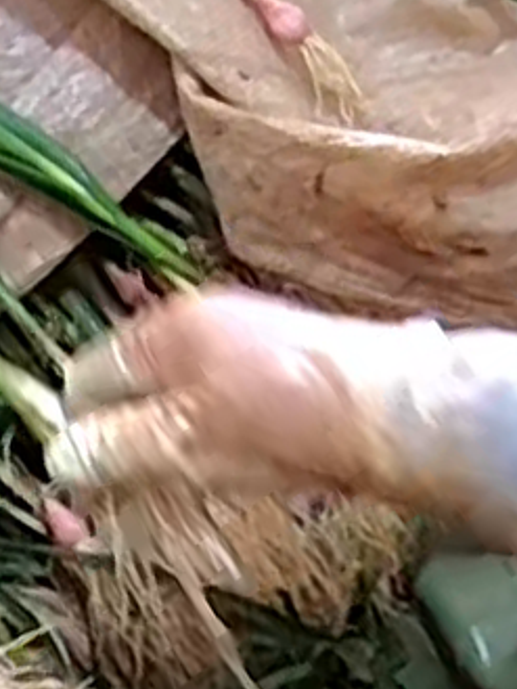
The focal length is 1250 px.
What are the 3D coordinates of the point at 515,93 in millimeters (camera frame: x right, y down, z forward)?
(102, -99, 489)

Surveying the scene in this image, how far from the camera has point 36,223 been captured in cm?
50.0

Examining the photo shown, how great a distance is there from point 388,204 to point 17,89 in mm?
165

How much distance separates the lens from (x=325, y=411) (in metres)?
0.352

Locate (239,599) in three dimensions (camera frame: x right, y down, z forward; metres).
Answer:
(-0.008, 0.099, 0.510)

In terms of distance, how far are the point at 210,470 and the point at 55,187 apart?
17.8 cm

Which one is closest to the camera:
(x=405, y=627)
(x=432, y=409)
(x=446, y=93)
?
(x=432, y=409)

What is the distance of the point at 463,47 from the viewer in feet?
1.695

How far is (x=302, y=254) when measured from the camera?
0.497m

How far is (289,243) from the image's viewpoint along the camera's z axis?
49.4 centimetres

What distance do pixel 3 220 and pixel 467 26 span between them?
0.208m

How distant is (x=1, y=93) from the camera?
51.5cm

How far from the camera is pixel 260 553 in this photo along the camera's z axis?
515 mm

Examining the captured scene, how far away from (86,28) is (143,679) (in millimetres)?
263

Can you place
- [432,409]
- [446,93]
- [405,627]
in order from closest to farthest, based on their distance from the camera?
[432,409], [446,93], [405,627]

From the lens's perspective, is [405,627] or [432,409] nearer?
[432,409]

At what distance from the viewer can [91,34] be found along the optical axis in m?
0.512

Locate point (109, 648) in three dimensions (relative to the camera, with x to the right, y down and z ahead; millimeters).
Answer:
(-58, 117, 505)

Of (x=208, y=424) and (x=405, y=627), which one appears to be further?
(x=405, y=627)

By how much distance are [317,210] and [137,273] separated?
0.085 metres

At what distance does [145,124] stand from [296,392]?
0.193m

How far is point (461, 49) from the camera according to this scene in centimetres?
51.7
